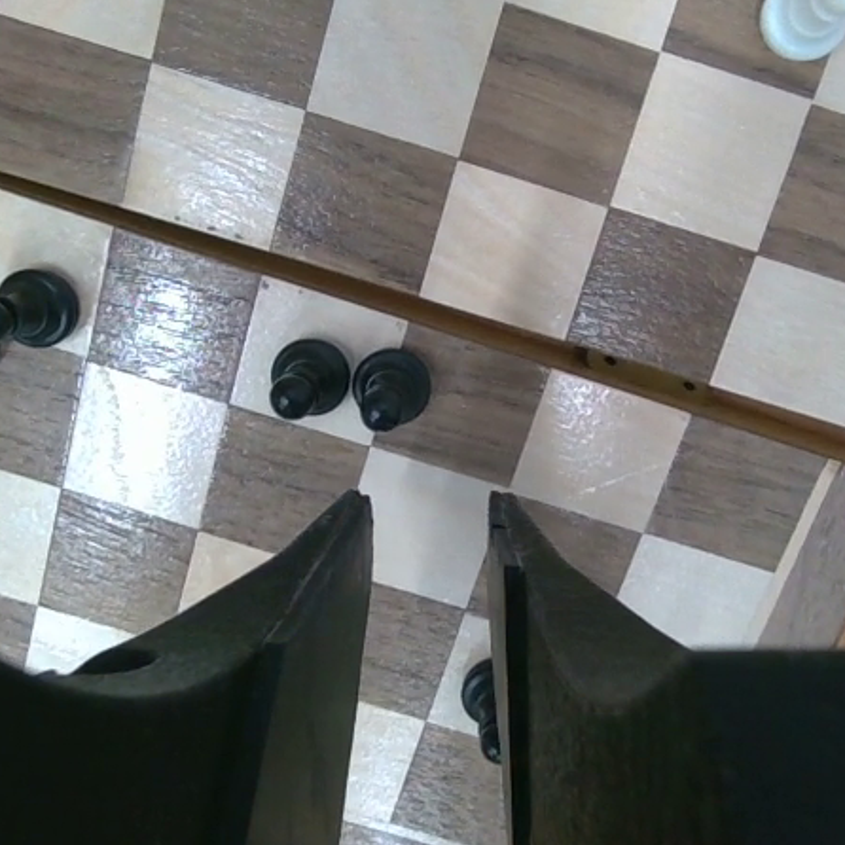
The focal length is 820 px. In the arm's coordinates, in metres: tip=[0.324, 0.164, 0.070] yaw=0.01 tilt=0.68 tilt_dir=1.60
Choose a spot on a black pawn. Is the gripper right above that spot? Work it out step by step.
Black pawn: at (393, 372)
Going straight down, the gripper lands at: (434, 475)
Offset right in the picture: about -0.008 m
Offset up in the picture: about 0.023 m
Picture right, in the arm's axes = (cos(yaw), sin(yaw)) = (cos(0.01), sin(0.01)) = (1.000, 0.010)
Picture up, in the arm's axes = (-sin(yaw), cos(yaw)) = (-0.010, 1.000)
Move = offset right * picture right + offset up * picture up = -0.008 * (1.000, 0.010) + 0.023 * (-0.010, 1.000) = (-0.008, 0.023) m
New position = tip + move = (0.324, 0.164) + (-0.008, 0.023) = (0.316, 0.187) m
Length of the move = sqrt((-0.008)^2 + 0.023^2) = 0.024 m
Lined up (within 0.02 m)? 0.024 >= 0.02, so no
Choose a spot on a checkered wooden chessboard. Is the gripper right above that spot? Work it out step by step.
Checkered wooden chessboard: at (510, 133)
Going straight down, the gripper lands at: (434, 475)
Offset right in the picture: about 0.016 m
Offset up in the picture: about 0.069 m
Picture right, in the arm's axes = (cos(yaw), sin(yaw)) = (cos(0.01), sin(0.01)) = (1.000, 0.010)
Picture up, in the arm's axes = (-sin(yaw), cos(yaw)) = (-0.010, 1.000)
Move = offset right * picture right + offset up * picture up = 0.016 * (1.000, 0.010) + 0.069 * (-0.010, 1.000) = (0.015, 0.069) m
New position = tip + move = (0.324, 0.164) + (0.015, 0.069) = (0.339, 0.233) m
Length of the move = sqrt(0.015^2 + 0.069^2) = 0.071 m
Lined up (within 0.02 m)? 0.071 >= 0.02, so no
